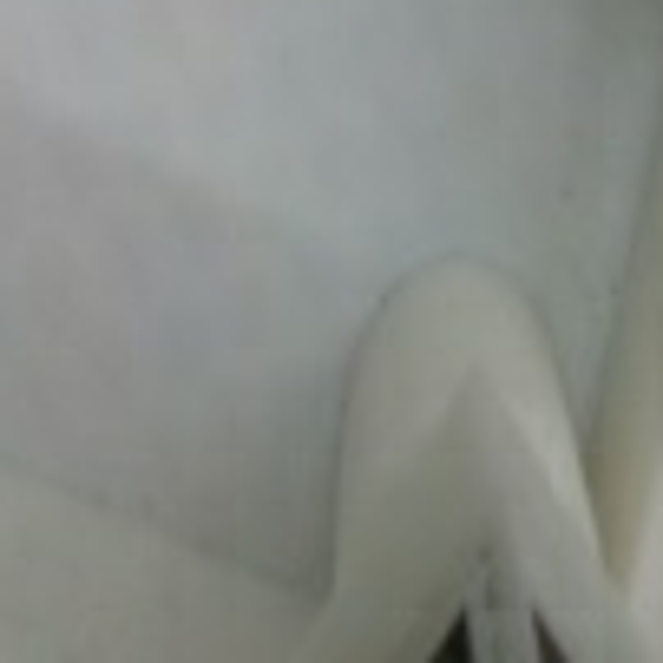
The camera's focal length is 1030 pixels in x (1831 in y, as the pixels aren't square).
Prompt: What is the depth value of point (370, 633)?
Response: 4.1 in.

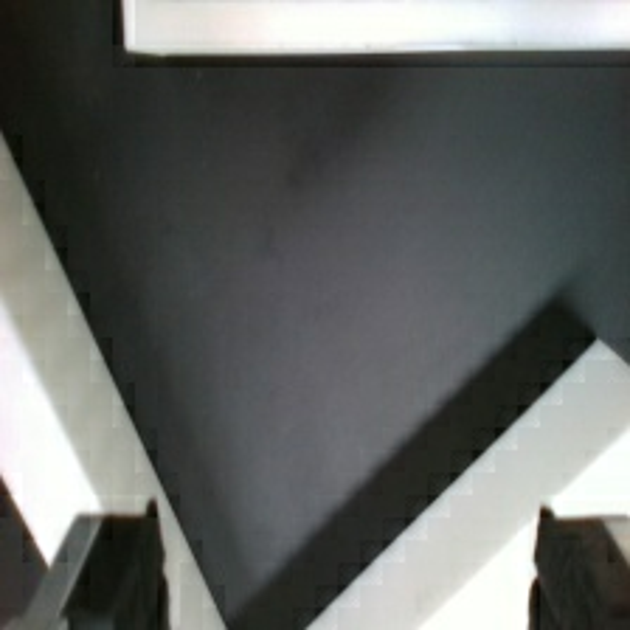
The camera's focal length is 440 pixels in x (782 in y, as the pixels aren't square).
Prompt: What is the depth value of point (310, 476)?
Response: 6.3 in.

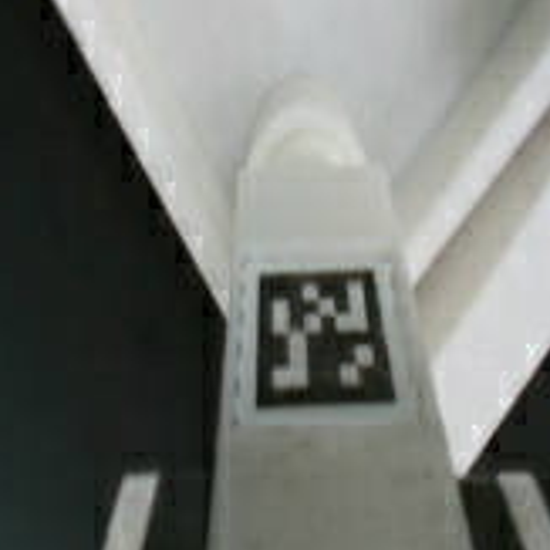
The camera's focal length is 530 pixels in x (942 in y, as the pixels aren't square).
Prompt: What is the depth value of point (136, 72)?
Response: 5.1 in.

